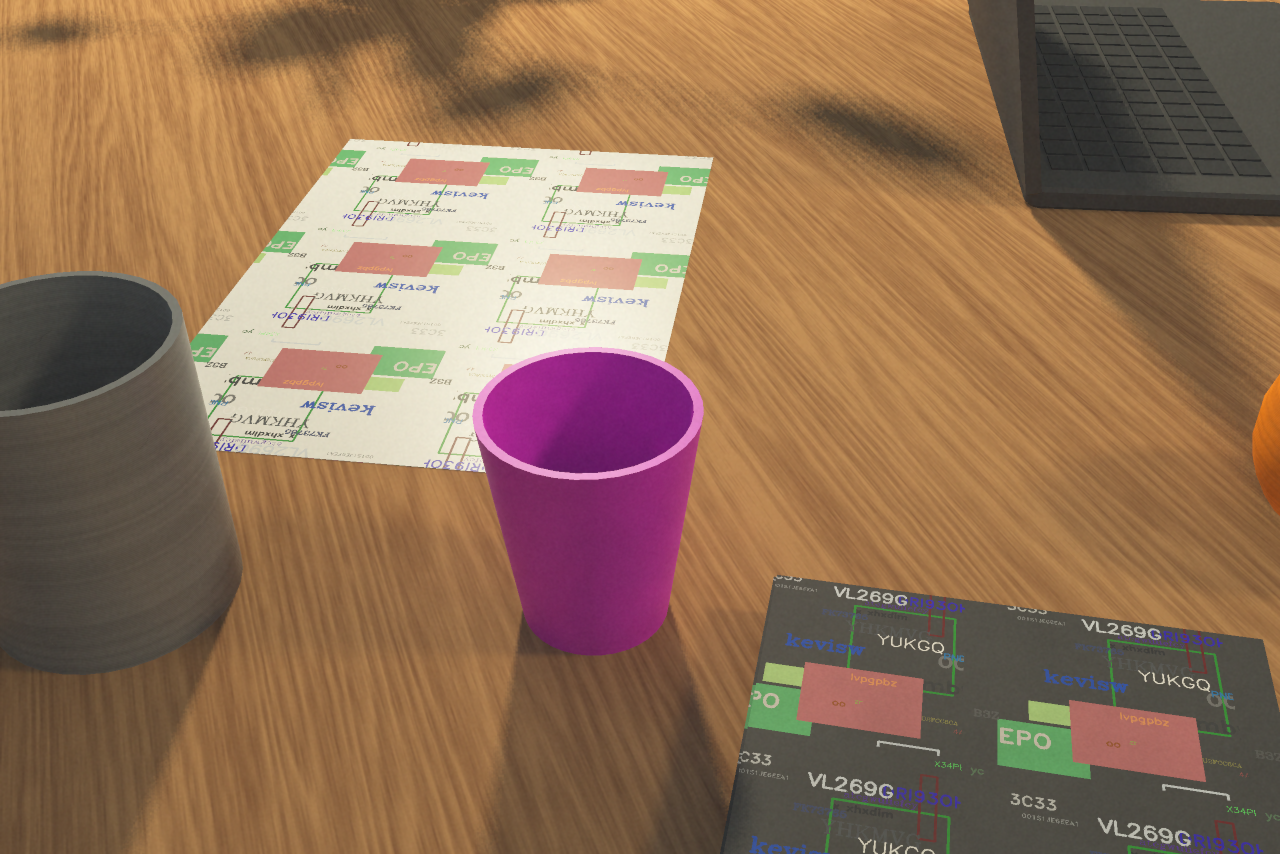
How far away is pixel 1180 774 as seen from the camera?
14.57 inches

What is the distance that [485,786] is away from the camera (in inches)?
15.39

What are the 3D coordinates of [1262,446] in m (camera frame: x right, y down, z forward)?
(0.214, 0.007, 0.460)

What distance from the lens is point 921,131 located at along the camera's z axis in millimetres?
771

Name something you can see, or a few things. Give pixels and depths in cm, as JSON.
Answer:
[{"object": "cup", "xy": [591, 523], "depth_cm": 39.1}]

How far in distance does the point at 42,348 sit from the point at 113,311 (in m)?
0.028

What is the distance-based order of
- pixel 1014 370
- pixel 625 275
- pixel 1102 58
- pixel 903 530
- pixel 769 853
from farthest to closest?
pixel 1102 58
pixel 625 275
pixel 1014 370
pixel 903 530
pixel 769 853

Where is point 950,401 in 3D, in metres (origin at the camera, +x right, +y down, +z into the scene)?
(0.128, -0.010, 0.549)

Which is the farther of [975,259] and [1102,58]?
[1102,58]

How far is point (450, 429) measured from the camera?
0.536m

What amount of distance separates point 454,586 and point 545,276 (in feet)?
0.713

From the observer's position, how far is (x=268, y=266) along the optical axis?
0.648m

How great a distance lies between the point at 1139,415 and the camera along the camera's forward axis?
0.539 meters

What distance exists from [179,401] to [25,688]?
107 millimetres

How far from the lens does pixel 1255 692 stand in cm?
39.4

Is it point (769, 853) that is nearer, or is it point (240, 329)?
point (769, 853)

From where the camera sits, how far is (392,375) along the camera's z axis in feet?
1.865

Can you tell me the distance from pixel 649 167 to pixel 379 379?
0.238 metres
